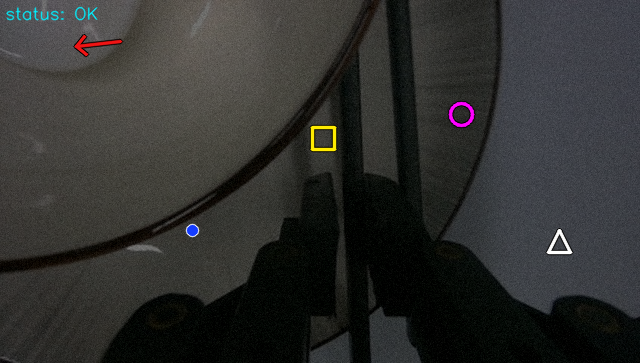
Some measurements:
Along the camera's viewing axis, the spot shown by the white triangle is 14.9 centimeters out.
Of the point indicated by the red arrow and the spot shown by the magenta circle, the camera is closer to the point indicated by the red arrow.
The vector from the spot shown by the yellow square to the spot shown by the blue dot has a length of 5.6 centimeters.
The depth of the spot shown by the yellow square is 11.5 centimeters.
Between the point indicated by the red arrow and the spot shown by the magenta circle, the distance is 10.4 centimeters.
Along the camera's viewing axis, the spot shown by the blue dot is 11.5 centimeters out.
